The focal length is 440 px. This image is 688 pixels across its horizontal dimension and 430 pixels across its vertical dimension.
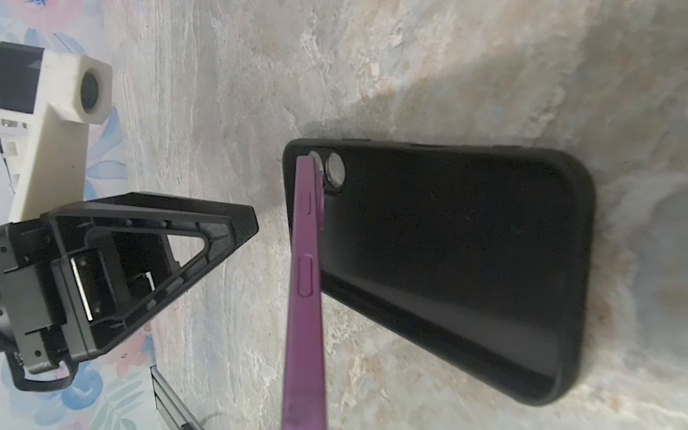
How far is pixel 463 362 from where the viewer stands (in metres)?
0.158

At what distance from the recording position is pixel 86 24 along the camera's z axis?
0.681 meters

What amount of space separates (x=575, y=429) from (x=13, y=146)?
10.39 inches

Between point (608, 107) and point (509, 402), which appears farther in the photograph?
point (509, 402)

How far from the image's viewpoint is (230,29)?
29.1cm

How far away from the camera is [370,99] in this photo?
0.191m

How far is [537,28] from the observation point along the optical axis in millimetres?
131

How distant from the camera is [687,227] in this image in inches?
4.36

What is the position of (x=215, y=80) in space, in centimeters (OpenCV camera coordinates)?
(-9.9, -9.6, 32.4)

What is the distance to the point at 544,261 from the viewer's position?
0.433 ft

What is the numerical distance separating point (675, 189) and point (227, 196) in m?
0.285

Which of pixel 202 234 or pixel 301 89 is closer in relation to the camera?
pixel 202 234

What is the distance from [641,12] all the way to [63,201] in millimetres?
251

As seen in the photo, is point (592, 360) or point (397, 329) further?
point (397, 329)

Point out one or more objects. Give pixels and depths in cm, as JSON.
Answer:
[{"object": "tilted phone", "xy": [304, 298], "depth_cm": 10.3}, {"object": "case", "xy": [452, 265], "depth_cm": 15.8}]

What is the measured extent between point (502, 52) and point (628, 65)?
1.39 inches

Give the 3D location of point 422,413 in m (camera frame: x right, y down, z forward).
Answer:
(0.033, 0.081, 0.193)

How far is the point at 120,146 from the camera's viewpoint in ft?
2.278
